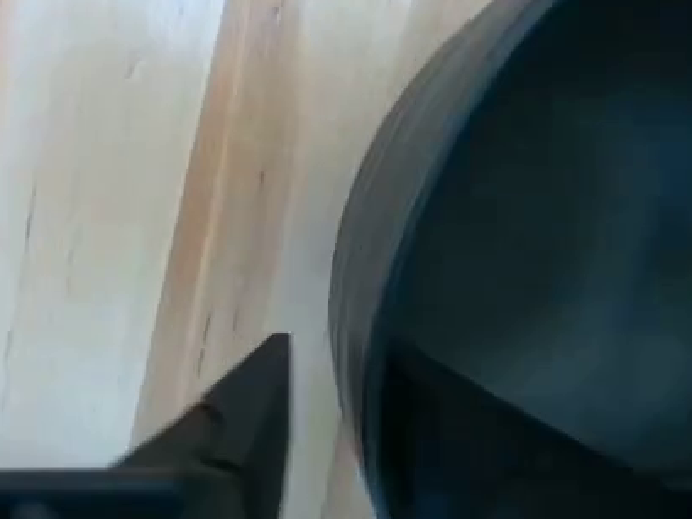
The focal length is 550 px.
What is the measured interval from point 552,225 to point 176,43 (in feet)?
0.381

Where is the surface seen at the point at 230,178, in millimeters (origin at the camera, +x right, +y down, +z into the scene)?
(-35, -25, 165)

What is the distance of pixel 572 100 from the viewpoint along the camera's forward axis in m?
0.148

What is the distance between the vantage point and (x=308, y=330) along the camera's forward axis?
19.5 cm

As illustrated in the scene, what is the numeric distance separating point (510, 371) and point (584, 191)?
0.054m

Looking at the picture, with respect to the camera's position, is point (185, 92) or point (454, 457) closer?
point (454, 457)

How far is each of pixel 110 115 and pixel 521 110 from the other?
0.108 m

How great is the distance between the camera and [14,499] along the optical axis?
0.107ft

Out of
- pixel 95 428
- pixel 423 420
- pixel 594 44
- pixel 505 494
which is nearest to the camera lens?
pixel 505 494

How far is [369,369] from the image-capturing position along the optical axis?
0.273 feet

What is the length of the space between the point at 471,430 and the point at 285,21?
133mm

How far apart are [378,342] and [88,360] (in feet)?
0.368

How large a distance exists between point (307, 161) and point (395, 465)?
110 mm

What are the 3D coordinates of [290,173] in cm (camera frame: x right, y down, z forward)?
(-1.8, -2.7, 17.4)

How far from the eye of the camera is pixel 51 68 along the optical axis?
13.4 cm

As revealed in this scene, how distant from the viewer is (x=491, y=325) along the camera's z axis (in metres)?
0.155

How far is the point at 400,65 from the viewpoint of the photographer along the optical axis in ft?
0.598

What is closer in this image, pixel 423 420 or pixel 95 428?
pixel 423 420

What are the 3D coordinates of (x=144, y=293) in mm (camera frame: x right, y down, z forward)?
(-61, 10, 161)

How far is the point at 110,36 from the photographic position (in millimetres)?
138

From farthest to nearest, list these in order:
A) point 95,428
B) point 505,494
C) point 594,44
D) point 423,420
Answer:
point 95,428, point 594,44, point 423,420, point 505,494

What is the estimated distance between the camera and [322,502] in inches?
8.72
